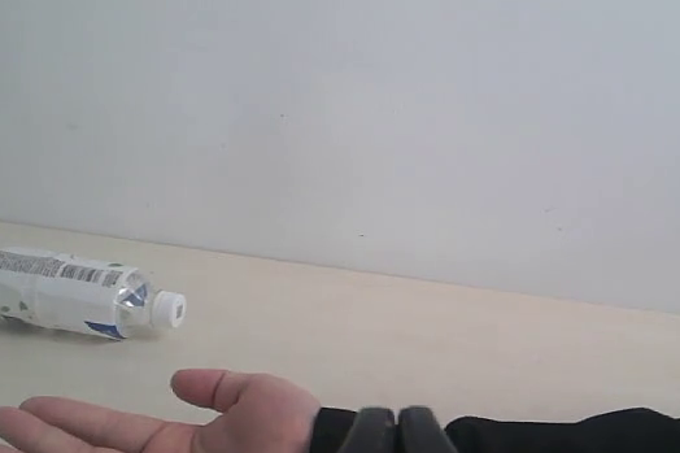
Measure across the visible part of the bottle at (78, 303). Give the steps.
True size: about 6.1 cm
Endpoints: (73, 332), (86, 259)
Size in the image = sqrt((86 - 73)^2 + (332 - 259)^2) = 74 px
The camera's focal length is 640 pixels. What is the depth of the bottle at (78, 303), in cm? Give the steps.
Distance from the camera = focal length * true size / size in the image = 640 * 6.1 / 74 = 52.8 cm
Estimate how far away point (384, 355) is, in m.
0.566
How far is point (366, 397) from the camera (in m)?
0.505
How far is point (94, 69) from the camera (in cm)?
66.6
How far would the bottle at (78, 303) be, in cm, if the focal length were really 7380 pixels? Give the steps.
Distance from the camera = focal length * true size / size in the image = 7380 * 6.1 / 74 = 608.4 cm
